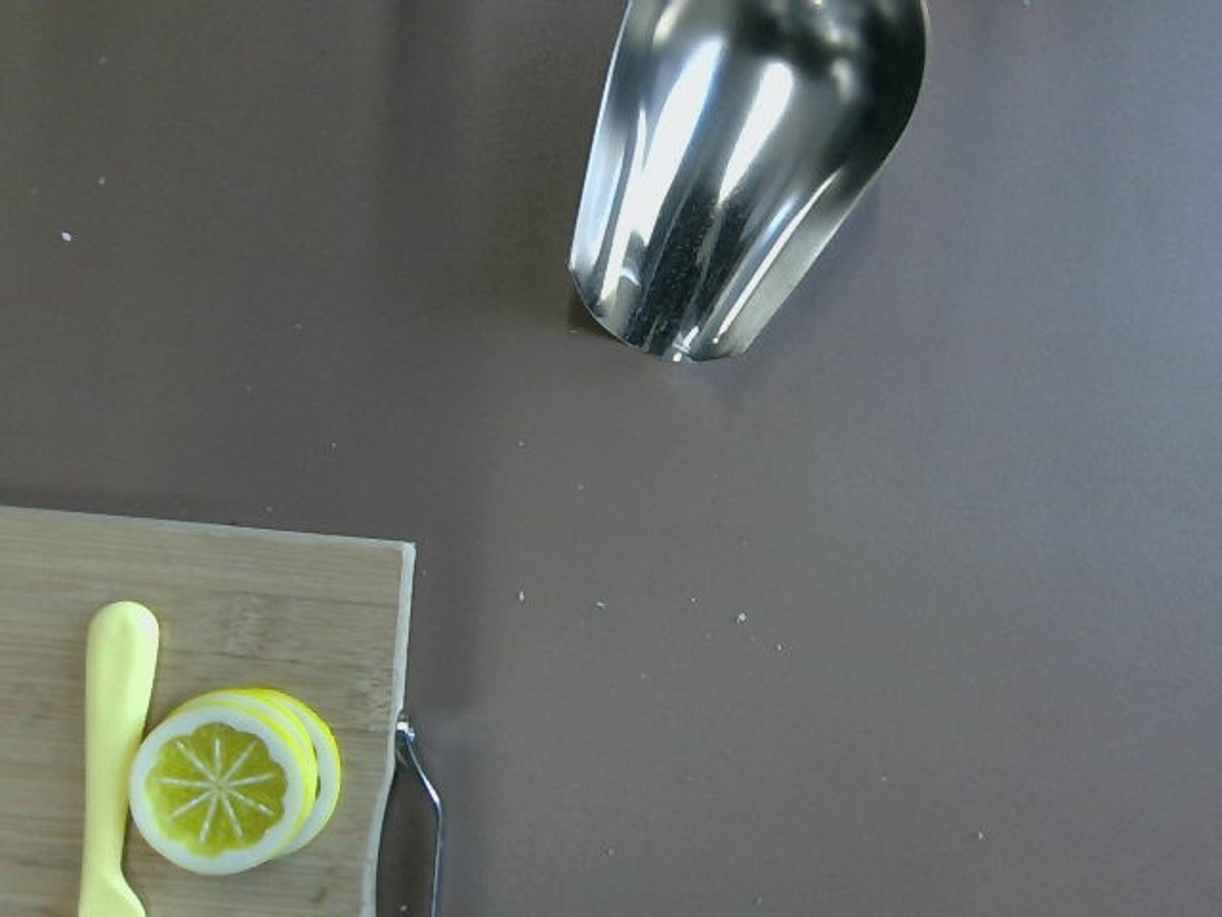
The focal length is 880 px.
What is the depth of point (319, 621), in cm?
30.4
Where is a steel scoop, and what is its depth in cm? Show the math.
Position in the image: (753, 115)
Edge pixels: (594, 134), (860, 194)
Span in pixels = √((860 - 594)² + (194 - 134)²) = 273 px
Actual span ≈ 9.0 cm
Distance = focal length × actual span / span in pixels = 880 × 9.0 / 273 = 29.0 cm
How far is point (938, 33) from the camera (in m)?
0.32
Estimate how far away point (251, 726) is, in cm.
29.1
